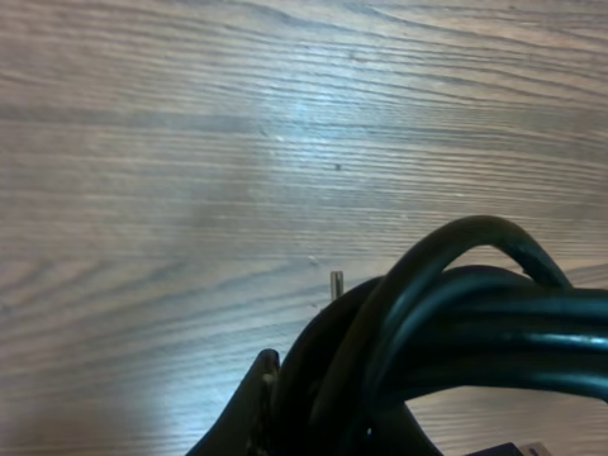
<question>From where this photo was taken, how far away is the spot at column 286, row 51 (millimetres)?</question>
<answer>Close to 256 millimetres.</answer>
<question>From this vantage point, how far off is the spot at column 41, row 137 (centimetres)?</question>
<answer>It's roughly 24.9 centimetres from the lens.</answer>
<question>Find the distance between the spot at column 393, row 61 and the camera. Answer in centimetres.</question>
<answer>Roughly 26.3 centimetres.</answer>
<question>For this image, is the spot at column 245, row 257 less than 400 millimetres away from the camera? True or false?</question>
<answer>True.</answer>
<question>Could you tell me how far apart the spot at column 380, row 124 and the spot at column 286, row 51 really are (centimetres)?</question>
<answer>Around 7.5 centimetres.</answer>
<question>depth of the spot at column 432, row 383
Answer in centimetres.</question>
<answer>Approximately 6.7 centimetres.</answer>
